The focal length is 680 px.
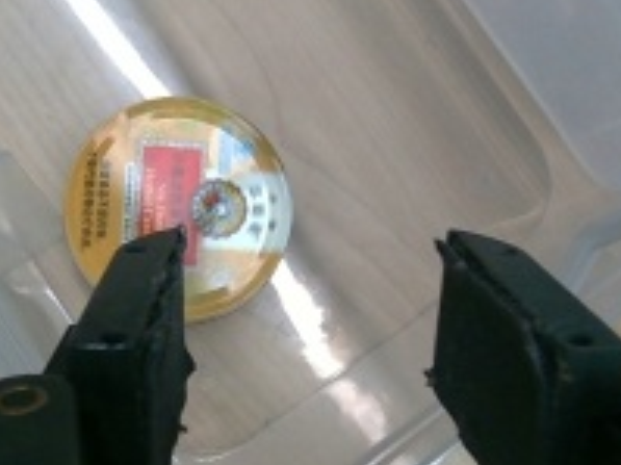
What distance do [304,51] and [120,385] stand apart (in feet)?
0.64

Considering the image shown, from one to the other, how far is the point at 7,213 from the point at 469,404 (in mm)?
177

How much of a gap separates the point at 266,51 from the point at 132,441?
0.631 ft

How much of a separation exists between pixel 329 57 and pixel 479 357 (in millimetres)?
178

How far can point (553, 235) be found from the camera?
25.6 cm

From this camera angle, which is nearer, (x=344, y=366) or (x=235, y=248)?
(x=235, y=248)

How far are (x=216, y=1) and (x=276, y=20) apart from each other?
0.02 m

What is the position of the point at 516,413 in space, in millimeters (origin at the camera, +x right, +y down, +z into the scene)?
(24, 21, 81)

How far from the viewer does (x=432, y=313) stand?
0.792 feet

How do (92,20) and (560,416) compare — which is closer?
(560,416)

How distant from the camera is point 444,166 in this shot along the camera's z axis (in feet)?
0.82

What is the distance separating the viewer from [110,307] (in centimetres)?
8.1

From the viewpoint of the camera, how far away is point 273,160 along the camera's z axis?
0.696 ft

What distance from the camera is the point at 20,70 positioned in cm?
22.7

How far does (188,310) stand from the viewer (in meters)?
0.20

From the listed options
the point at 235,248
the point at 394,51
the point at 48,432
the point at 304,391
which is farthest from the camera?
the point at 394,51

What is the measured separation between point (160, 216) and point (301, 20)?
97 mm

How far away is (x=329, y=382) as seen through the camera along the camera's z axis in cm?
23.0

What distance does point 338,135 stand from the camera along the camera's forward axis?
9.63 inches

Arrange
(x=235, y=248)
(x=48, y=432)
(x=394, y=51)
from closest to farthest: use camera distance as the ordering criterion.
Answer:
(x=48, y=432), (x=235, y=248), (x=394, y=51)

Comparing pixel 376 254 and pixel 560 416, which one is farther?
pixel 376 254

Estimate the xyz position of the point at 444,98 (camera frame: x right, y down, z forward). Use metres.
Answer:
(0.049, -0.049, 0.255)

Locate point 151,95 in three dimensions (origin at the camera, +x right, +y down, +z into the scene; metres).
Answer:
(-0.056, -0.048, 0.234)
